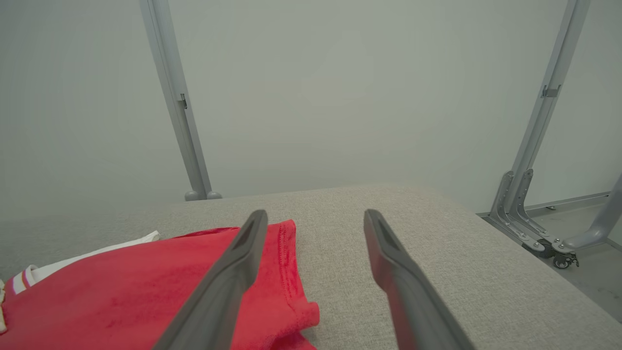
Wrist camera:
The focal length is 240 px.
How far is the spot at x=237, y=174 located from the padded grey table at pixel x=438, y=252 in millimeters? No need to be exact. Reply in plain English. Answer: The spot at x=237, y=174 and the padded grey table at pixel x=438, y=252 sit about 548 mm from each other.
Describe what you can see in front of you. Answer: Your two gripper fingers reach over a grey, fabric-like surface, with a piece of red cloth lying at the left and some white cloth next to it. Behind the surface are pale panels with metal posts, and a wheeled metal foot stands on the floor at the right.
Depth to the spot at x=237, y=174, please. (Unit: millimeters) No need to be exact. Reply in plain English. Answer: Measured from the camera, the spot at x=237, y=174 is 669 mm away.
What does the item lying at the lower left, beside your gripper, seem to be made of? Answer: It seems to be made of soft fabric.
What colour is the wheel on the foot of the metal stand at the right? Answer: Black.
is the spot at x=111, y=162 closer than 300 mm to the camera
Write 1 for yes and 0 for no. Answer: 0
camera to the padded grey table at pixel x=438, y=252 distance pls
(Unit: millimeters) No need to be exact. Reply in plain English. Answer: The camera sees the padded grey table at pixel x=438, y=252 at a depth of 257 mm.
